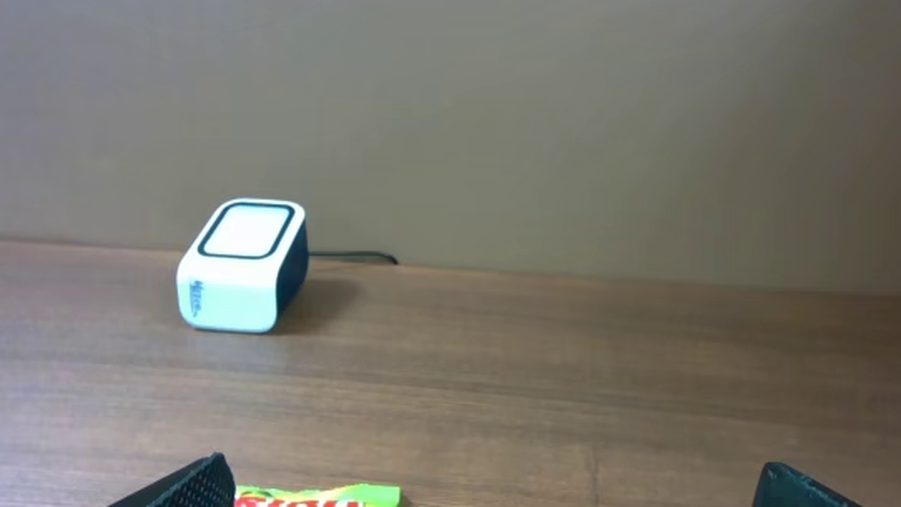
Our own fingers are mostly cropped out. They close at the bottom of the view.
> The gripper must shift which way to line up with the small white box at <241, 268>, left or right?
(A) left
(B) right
A
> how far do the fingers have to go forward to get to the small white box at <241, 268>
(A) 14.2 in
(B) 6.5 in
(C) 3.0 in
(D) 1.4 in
A
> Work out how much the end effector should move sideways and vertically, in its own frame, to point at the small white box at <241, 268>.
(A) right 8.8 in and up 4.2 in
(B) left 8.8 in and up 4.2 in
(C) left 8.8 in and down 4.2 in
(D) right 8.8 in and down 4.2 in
C
